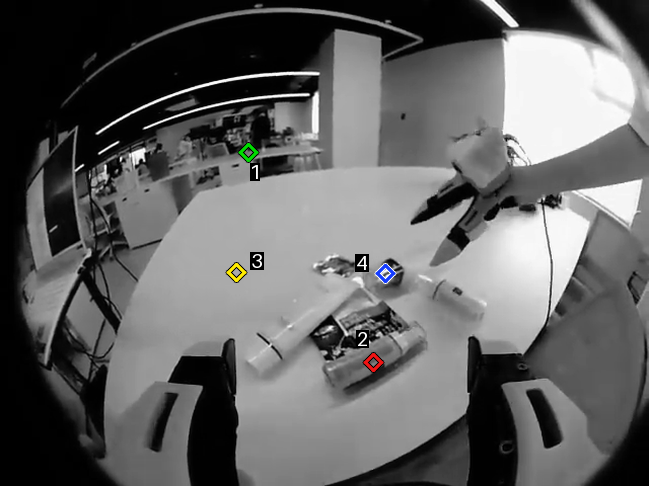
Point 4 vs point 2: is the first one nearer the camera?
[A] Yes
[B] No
[B]
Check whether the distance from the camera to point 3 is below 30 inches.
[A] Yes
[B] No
[A]
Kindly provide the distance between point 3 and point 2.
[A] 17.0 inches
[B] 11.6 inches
[B]
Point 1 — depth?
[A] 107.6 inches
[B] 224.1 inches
[A]
